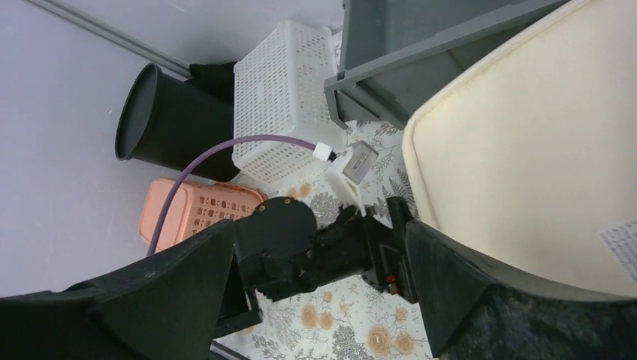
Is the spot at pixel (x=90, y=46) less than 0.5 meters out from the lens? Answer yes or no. no
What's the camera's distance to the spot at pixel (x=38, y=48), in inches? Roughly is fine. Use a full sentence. From the lens, the spot at pixel (x=38, y=48) is about 29 inches away.
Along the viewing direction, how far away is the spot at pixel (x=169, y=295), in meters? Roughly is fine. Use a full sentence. The spot at pixel (x=169, y=295) sits 0.08 meters from the camera.
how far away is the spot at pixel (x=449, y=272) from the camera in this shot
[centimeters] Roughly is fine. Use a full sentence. The distance between the lens and the spot at pixel (x=449, y=272) is 10 centimeters.
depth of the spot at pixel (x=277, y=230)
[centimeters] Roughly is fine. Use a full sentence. The camera sees the spot at pixel (x=277, y=230) at a depth of 26 centimeters.
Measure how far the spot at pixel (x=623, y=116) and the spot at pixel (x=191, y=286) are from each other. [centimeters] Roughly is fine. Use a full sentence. The distance from the spot at pixel (x=623, y=116) to the spot at pixel (x=191, y=286) is 26 centimeters.
